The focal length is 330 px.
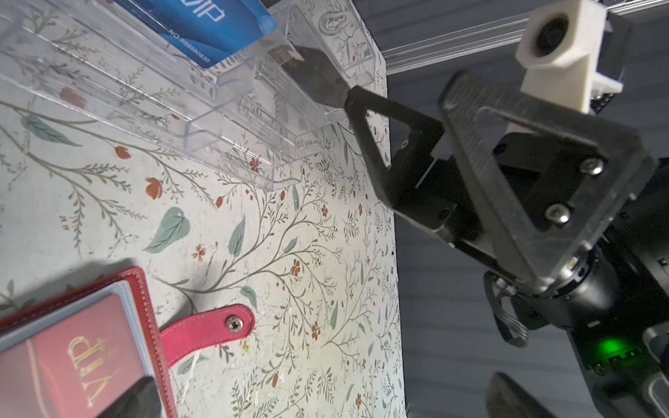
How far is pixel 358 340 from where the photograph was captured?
1.529ft

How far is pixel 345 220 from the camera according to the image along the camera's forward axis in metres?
0.454

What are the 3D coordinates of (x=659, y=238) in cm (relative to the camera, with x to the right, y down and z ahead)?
(17.0, 1.5, 18.0)

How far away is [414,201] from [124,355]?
174 millimetres

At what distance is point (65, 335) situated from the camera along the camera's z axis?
0.128 meters

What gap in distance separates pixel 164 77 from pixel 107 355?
5.74 inches

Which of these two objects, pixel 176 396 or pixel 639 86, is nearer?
pixel 176 396

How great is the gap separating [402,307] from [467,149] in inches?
26.36

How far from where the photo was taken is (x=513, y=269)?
0.126 meters

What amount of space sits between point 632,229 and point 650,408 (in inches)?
3.77

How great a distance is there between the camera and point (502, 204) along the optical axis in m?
0.116

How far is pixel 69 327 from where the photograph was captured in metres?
0.130

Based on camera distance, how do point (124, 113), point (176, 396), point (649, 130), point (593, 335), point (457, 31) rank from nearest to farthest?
point (124, 113), point (176, 396), point (593, 335), point (649, 130), point (457, 31)

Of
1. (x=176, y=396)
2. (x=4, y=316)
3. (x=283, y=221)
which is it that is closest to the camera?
(x=4, y=316)

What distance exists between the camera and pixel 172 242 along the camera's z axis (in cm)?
19.6

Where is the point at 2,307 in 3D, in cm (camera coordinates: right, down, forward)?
(-12.8, 3.5, 12.2)

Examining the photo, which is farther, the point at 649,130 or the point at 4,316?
the point at 649,130

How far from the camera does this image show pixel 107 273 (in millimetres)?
159

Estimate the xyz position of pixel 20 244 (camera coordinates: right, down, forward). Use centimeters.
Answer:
(-12.7, 1.3, 12.8)

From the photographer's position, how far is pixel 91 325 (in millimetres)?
137

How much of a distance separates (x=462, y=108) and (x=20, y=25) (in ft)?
0.587

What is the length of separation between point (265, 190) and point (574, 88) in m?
0.220
